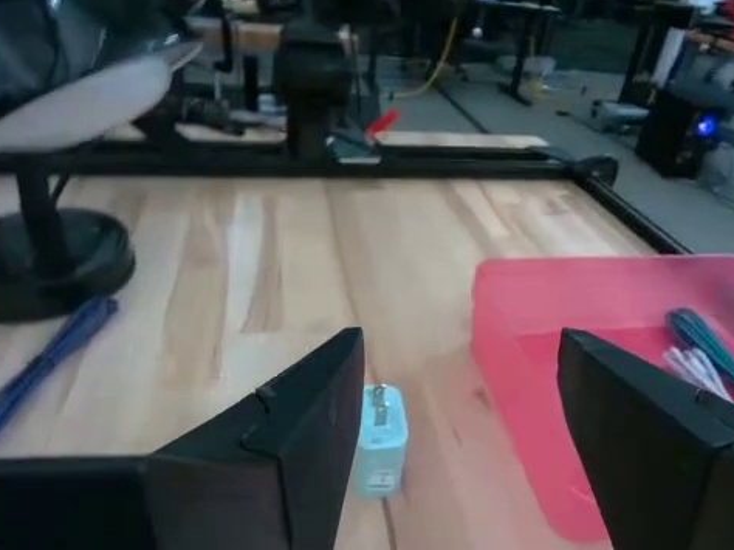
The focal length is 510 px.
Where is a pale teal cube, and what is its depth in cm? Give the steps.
Position in the image: (381, 442)
Endpoints: (373, 499), (389, 385)
Size in pixels = √((389 − 373)² + (499 − 385)²) = 115 px
Actual size ≈ 6.2 cm
Distance = focal length × actual size ÷ size in pixels = 510 × 6.2 ÷ 115 = 27.5 cm
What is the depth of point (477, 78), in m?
4.82
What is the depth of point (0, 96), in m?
0.23
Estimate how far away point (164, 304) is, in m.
0.39
